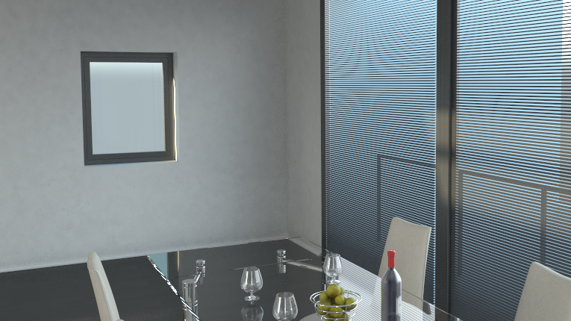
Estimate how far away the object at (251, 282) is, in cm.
294.2
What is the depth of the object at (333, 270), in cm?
317.4
